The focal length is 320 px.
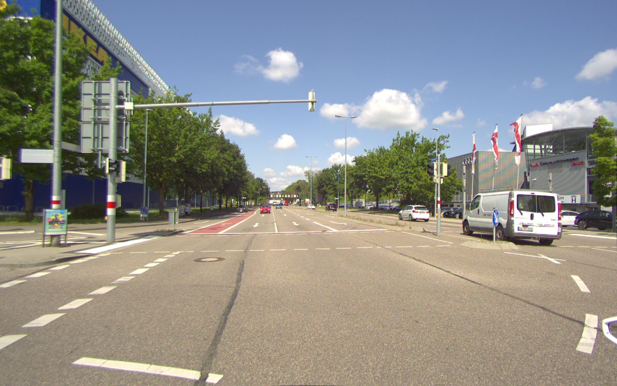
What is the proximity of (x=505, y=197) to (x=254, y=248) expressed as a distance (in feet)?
31.0

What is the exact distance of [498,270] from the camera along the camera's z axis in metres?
7.42

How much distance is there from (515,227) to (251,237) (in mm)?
10750

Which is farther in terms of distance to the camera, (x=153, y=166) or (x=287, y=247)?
(x=153, y=166)

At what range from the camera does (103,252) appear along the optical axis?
411 inches

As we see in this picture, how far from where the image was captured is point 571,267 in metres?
7.63

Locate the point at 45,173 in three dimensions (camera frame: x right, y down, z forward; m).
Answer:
(-19.56, -1.57, 23.36)

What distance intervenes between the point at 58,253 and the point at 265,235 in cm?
802

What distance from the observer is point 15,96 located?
76.4 feet

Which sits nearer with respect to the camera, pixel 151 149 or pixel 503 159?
pixel 151 149

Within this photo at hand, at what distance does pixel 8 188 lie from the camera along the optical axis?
35078 millimetres

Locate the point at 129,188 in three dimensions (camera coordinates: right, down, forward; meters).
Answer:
(-33.79, -1.31, 58.76)

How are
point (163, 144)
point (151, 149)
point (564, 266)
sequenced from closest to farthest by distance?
point (564, 266), point (163, 144), point (151, 149)

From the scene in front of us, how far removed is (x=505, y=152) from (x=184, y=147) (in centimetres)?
5804

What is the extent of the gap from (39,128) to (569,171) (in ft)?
183

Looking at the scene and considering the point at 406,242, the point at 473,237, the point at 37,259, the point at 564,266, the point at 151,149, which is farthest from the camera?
the point at 151,149

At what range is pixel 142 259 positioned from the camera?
354 inches

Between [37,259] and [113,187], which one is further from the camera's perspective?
[113,187]

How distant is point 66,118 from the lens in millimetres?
20824

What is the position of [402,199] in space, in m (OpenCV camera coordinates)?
(14.48, 0.70, 50.21)

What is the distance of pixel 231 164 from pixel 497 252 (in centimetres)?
5920

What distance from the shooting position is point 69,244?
1248 cm

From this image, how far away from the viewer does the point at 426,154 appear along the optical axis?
4732 centimetres
